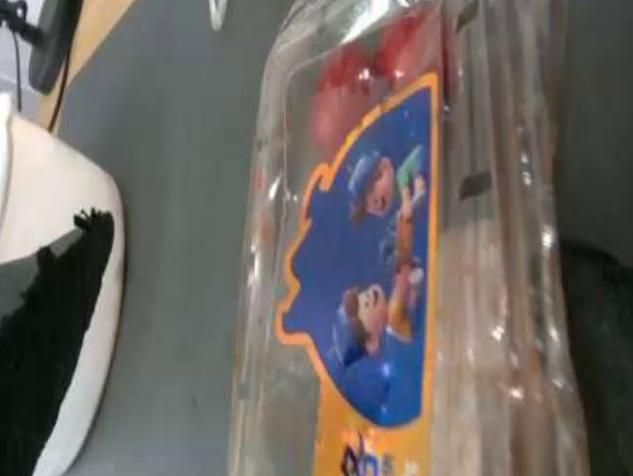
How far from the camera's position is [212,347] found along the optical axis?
223 millimetres

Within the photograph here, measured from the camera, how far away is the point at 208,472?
205 mm

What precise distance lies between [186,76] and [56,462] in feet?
0.692

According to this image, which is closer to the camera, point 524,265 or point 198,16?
point 524,265

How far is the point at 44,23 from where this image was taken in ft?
2.229

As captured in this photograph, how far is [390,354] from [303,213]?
0.049 metres

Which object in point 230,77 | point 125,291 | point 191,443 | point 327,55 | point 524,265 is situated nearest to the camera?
point 524,265

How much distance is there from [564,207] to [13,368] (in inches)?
5.01

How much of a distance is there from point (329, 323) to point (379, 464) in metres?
0.030

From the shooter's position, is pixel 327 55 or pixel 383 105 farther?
pixel 327 55

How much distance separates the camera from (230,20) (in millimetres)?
279

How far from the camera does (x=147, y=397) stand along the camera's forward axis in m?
0.259

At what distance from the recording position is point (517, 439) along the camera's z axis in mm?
90

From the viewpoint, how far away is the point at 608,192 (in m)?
0.121

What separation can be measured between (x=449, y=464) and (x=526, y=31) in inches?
2.90

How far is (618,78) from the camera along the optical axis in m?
0.124

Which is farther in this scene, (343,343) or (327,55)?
(327,55)

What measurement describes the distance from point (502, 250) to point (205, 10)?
0.861 feet

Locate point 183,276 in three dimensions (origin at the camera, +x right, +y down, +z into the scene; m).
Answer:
(-0.074, 0.016, 0.257)

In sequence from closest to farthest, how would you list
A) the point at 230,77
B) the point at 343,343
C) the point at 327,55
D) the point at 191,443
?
the point at 343,343
the point at 327,55
the point at 191,443
the point at 230,77

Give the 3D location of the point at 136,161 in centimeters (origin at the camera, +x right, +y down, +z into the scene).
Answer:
(-13.5, -4.3, 34.6)

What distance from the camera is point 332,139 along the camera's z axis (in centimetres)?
14.3

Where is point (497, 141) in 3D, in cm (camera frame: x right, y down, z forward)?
(3.8, -1.6, 10.6)
